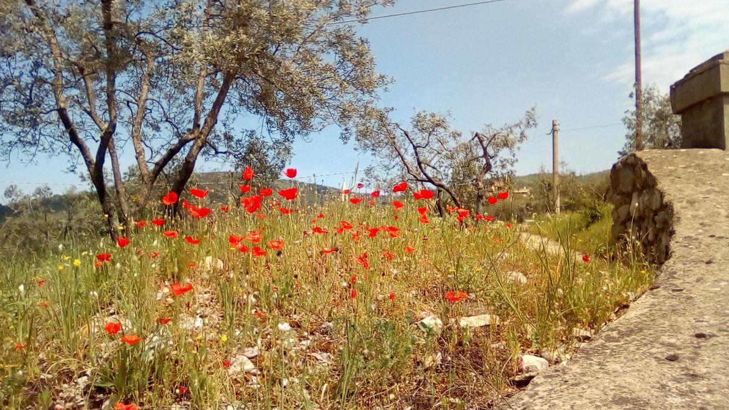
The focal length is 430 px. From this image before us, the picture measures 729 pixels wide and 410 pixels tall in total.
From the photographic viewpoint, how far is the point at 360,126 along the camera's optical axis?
38.5 ft

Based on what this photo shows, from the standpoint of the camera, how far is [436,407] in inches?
88.0

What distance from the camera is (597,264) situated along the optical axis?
3.78 m

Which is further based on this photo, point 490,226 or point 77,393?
point 490,226

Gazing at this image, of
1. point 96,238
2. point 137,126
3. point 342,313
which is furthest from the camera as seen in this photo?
point 137,126

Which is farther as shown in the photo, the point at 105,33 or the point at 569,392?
the point at 105,33

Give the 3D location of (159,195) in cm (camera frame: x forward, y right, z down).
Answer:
(1499, -711, -33)

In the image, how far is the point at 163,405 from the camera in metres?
2.18

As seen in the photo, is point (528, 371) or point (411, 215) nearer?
point (528, 371)

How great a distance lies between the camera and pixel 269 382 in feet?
6.53

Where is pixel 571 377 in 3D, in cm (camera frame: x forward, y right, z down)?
(205, 100, 83)

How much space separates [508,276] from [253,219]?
2.53m

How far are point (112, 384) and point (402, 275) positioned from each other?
2.10 metres

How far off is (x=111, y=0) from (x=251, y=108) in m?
4.03

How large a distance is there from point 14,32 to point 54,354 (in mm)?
10581

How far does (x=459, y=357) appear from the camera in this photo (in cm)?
256

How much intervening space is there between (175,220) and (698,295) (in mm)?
4825

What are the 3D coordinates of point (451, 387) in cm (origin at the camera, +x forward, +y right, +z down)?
(225, 46, 96)

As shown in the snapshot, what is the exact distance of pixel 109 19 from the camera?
974 centimetres

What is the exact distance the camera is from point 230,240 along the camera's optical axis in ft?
8.67

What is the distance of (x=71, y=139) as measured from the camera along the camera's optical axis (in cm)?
1099

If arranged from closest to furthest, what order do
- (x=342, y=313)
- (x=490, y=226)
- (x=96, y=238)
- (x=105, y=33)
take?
(x=342, y=313) < (x=96, y=238) < (x=490, y=226) < (x=105, y=33)

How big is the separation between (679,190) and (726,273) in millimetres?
1504
